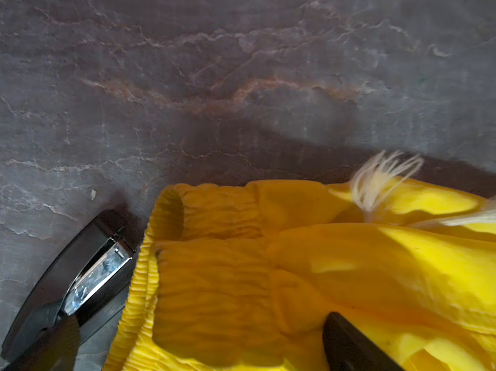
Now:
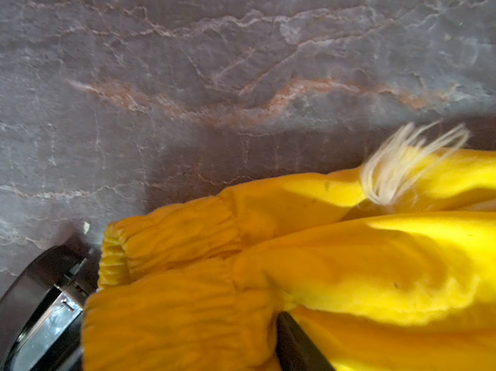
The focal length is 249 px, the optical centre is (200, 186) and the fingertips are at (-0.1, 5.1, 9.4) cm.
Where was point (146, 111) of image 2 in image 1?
[141, 102]
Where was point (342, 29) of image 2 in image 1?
[283, 42]
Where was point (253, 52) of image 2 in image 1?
[220, 59]
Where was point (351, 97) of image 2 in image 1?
[292, 91]
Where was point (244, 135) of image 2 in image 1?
[215, 120]
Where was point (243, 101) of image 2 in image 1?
[214, 94]
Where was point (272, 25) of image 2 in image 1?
[233, 39]
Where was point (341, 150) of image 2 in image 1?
[287, 130]
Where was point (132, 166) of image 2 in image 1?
[130, 144]
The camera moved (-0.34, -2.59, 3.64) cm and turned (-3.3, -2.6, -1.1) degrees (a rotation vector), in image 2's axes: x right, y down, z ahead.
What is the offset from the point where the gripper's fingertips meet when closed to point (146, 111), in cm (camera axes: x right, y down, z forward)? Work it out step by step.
Same point in image 1: (141, 102)
Lens distortion: small
Without the rotation = (141, 102) rotated by (3.3, 2.6, 1.1) degrees = (153, 86)
Disparity in y = 86 - 111 = -25 px
Pixels from centre = 86 - 186 = -100 px
Depth = (focal length * move down - pixels from centre * move ahead) / disparity = (249 * (-2.59) - (-100) * 3.64) / (-25) = (-644.91 - (-364)) / (-25) = -280.91 / (-25) = 11.2 cm
Right of the camera: about -2.4 cm
Down from the camera: about -3.2 cm
From the fingertips = (right, down, depth) - fingertips = (-2.4, -3.2, 11.2) - (-0.1, 5.1, 9.4) = (-2.3, -8.3, 1.8) cm
Between the fingers? no
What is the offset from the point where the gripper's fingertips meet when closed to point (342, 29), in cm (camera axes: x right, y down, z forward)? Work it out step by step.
Same point in image 1: (283, 42)
Lens distortion: small
Without the rotation = (283, 42) rotated by (3.3, 2.6, 1.1) degrees = (302, 21)
Disparity in x = 302 - 342 = -40 px
Pixels from centre = 302 - 200 = 102 px
Depth = (focal length * move right - pixels from centre * move ahead) / disparity = (249 * (-0.34) - 102 * 3.64) / (-40) = (-84.66 - 371.28) / (-40) = -455.94 / (-40) = 11.4 cm
Right of the camera: about 6.5 cm
Down from the camera: about -6.8 cm
From the fingertips = (right, down, depth) - fingertips = (6.5, -6.8, 11.4) - (-0.1, 5.1, 9.4) = (6.6, -11.9, 2.0) cm
Between the fingers? no
